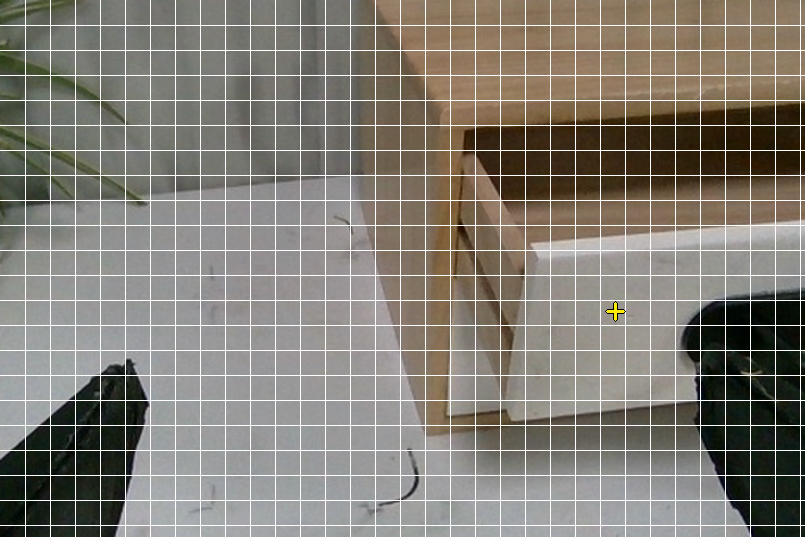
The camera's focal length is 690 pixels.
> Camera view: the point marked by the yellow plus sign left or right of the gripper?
right
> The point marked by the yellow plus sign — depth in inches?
9.4
